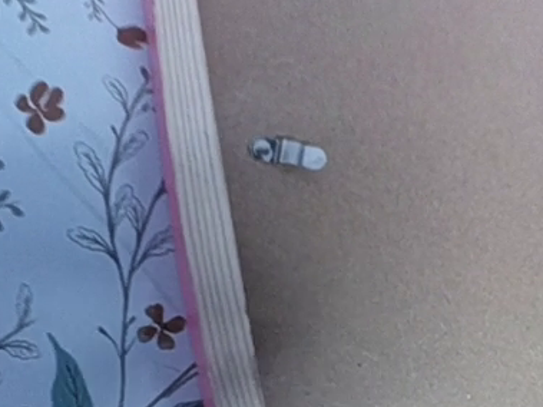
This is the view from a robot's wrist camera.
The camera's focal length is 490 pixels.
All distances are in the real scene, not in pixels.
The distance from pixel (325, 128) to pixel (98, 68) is eight centimetres.
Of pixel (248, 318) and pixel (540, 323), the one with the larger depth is pixel (540, 323).
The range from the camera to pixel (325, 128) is sixteen centimetres.
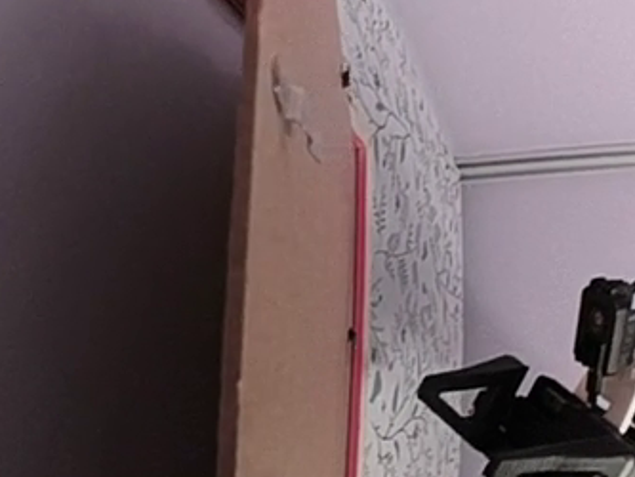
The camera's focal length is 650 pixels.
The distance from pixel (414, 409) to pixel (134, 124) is forty-six centimetres.
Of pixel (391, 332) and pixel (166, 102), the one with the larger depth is pixel (391, 332).
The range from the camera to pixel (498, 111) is eighty-six centimetres.
